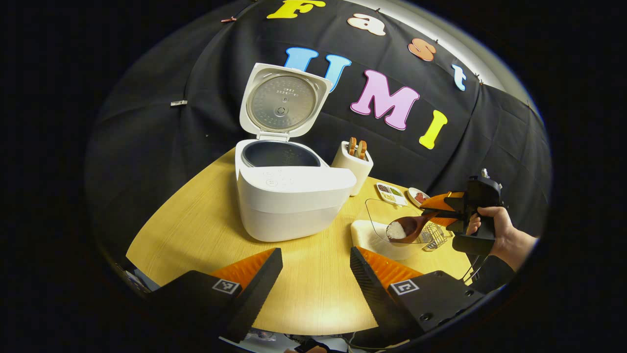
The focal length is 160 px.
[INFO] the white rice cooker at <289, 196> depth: 23.7 cm
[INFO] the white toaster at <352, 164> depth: 51.8 cm
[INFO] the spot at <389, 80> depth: 58.0 cm
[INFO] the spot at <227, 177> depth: 48.2 cm
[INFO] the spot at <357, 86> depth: 62.3 cm
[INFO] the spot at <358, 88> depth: 62.8 cm
